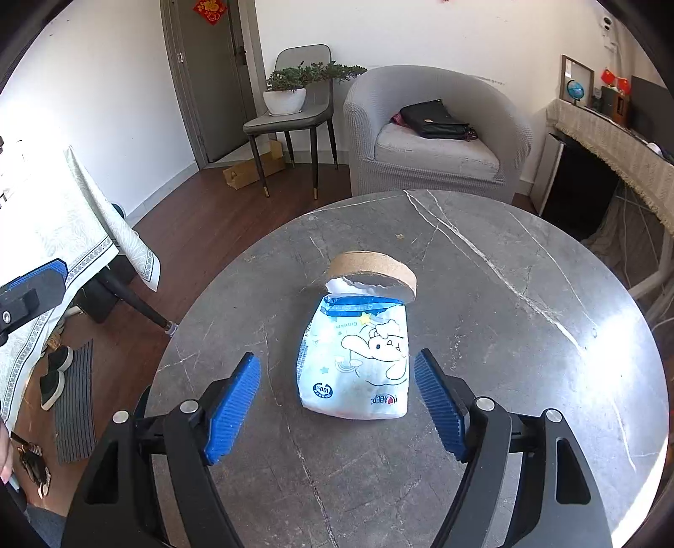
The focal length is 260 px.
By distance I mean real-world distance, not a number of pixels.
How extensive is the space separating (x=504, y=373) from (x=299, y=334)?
141 millimetres

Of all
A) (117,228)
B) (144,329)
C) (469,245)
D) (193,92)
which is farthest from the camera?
(193,92)

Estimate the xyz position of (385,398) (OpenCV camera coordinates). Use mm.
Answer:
(25, 59, 121)

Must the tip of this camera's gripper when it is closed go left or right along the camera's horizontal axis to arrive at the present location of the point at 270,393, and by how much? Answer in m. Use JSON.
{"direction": "left", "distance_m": 0.041}

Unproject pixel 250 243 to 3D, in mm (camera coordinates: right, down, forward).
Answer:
(-382, -182, 1095)

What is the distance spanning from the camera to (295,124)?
39.40 inches

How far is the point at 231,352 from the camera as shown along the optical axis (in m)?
0.163

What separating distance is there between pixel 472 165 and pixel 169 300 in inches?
50.75

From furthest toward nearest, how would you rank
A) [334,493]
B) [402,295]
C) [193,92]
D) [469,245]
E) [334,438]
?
[193,92], [469,245], [402,295], [334,438], [334,493]

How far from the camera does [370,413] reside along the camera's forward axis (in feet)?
0.389

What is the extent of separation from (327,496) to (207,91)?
257.7cm

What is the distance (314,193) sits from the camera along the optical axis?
126.0 centimetres

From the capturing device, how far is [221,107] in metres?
1.808

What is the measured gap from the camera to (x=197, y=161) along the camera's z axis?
1876mm

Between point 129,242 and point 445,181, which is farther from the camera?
point 445,181

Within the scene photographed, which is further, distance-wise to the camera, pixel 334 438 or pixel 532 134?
pixel 532 134

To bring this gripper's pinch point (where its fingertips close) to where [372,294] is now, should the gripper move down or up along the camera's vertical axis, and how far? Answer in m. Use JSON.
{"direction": "up", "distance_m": 0.030}

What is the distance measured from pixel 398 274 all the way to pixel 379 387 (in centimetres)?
6.7

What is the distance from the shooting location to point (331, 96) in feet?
3.670

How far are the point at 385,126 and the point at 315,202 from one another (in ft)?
1.701

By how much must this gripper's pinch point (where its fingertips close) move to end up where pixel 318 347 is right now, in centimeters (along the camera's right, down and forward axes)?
(-1.1, 0.0, 1.4)

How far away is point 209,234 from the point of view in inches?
46.74

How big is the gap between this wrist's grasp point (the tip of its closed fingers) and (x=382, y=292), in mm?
56

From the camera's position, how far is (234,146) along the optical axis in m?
2.155

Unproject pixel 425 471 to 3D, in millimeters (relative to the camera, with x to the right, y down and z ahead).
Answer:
(47, 99, 105)

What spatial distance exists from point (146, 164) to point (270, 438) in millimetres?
2131

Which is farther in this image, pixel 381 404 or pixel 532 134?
pixel 532 134
